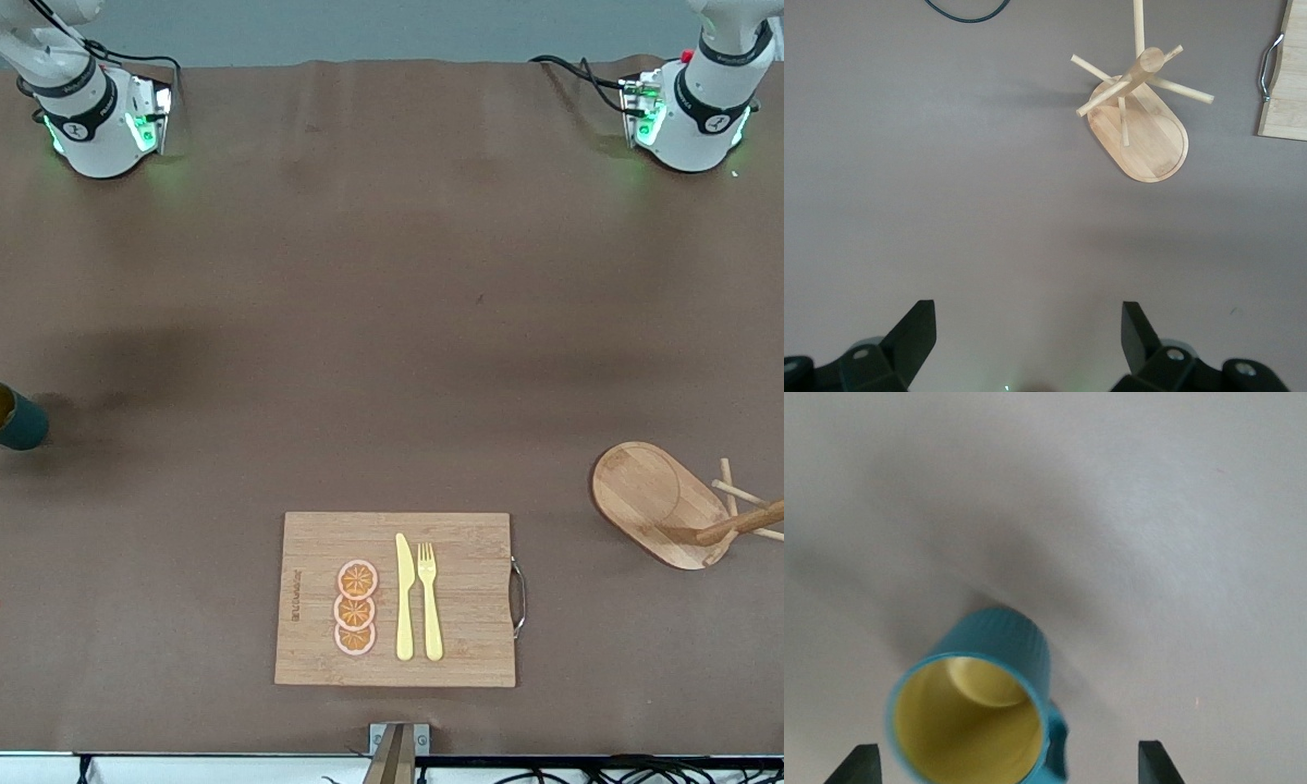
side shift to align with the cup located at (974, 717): left 0.03 m
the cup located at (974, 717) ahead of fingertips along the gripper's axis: 0.12 m
